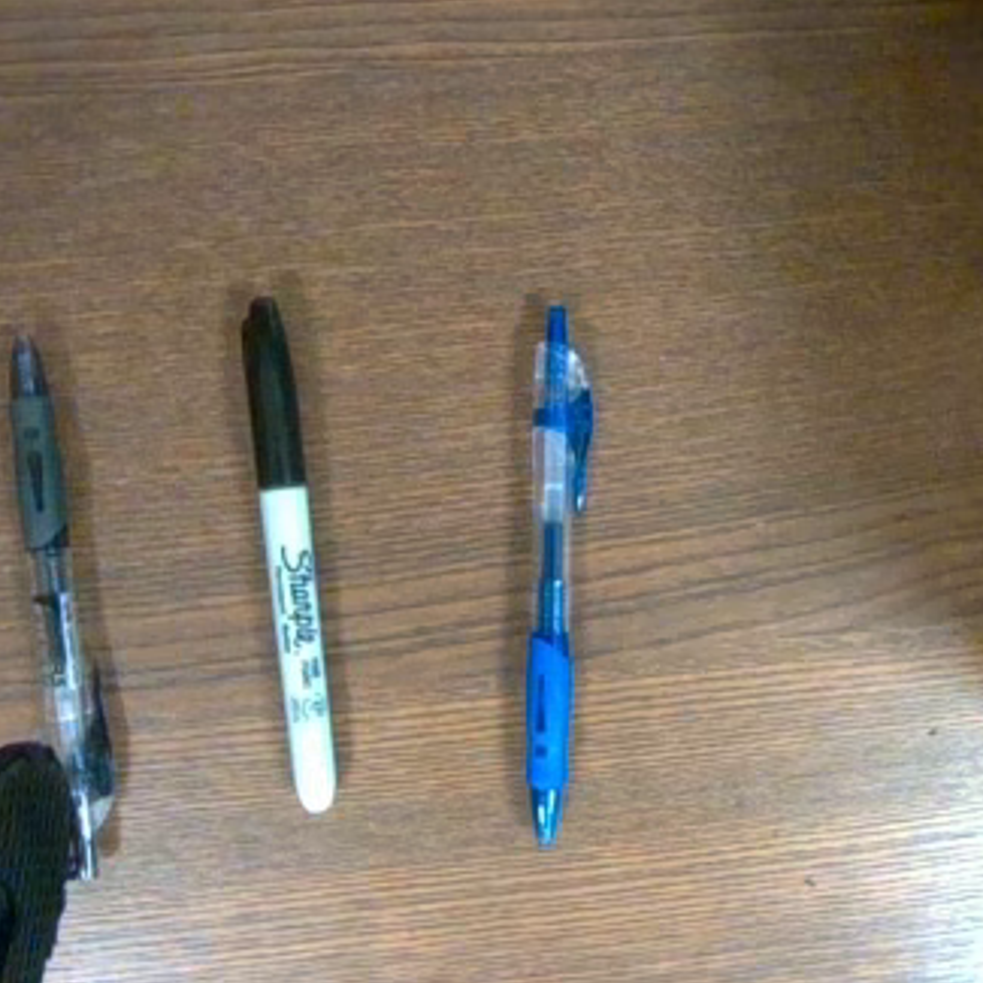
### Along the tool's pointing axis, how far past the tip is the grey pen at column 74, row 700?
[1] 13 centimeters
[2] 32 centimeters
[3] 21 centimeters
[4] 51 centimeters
[1]

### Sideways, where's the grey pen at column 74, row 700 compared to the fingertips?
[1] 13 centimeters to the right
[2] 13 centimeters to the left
[2]

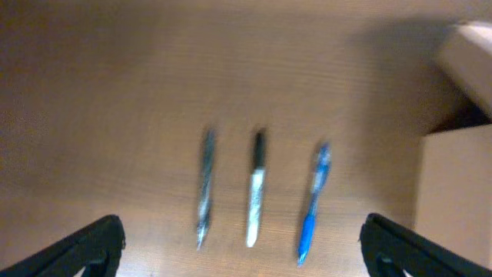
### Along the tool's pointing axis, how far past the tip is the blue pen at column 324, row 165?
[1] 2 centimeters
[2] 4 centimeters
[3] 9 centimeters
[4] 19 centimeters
[4]

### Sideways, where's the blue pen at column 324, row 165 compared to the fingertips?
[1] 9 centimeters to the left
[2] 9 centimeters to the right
[2]

